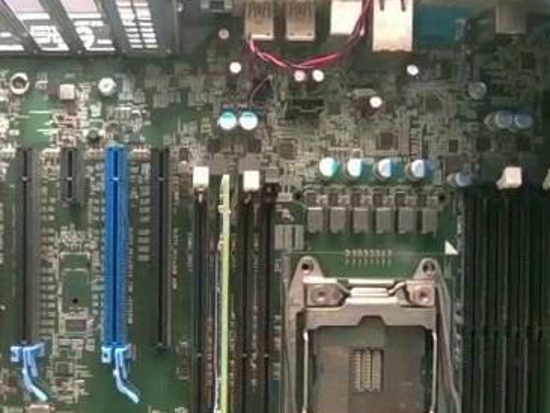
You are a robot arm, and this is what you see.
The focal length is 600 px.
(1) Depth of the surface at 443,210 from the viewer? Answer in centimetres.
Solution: 28.7
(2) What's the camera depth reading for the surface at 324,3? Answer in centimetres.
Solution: 26.7
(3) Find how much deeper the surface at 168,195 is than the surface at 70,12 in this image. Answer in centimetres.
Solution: 4.0
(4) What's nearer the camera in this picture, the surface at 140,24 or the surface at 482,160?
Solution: surface at 140,24
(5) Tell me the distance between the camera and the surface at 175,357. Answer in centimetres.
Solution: 26.5
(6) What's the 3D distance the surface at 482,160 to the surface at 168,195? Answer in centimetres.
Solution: 14.5
